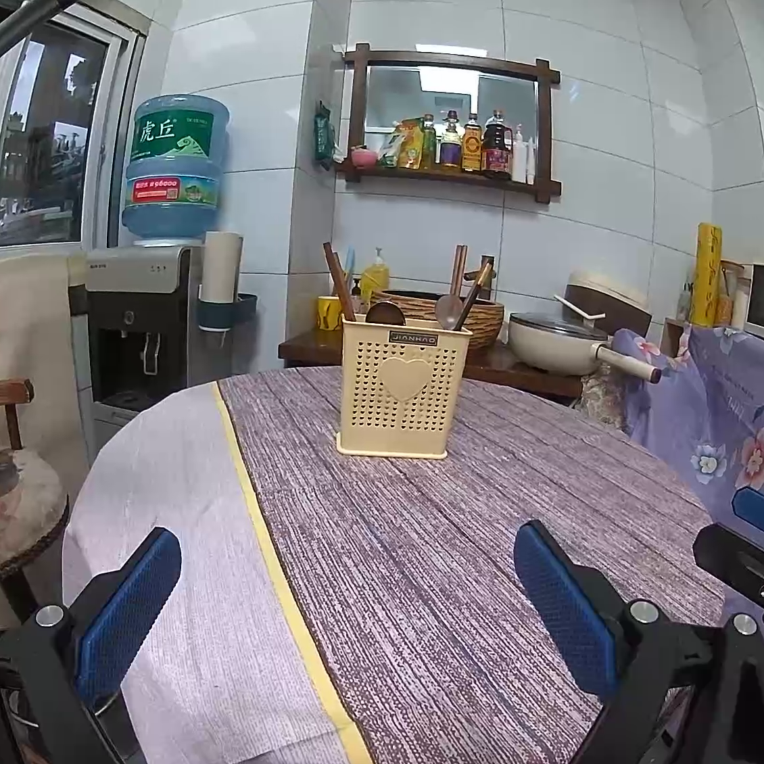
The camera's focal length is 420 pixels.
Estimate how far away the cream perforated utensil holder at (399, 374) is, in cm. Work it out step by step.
Real span ≈ 12.9 cm
Edge pixels: (343, 384), (457, 390)
Apparent span = √((457 - 343)² + (390 - 384)²) = 114 px
Depth = focal length · real span / apparent span = 420 · 12.9 / 114 = 47.5 cm
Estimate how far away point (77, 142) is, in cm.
78.9
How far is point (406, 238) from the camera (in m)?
1.331
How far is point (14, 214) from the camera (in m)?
0.680
